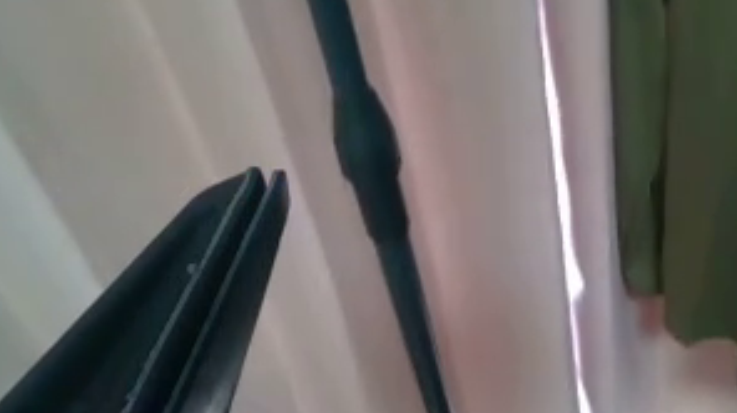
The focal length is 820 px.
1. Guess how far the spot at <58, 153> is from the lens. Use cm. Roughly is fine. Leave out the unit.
57
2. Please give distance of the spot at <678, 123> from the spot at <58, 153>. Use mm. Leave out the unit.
413
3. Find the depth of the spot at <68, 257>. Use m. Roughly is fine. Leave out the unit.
0.62
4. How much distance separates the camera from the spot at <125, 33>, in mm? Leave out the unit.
530
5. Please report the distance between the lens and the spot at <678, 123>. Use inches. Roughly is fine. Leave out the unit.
21
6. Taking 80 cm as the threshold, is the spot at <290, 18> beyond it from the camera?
Nope
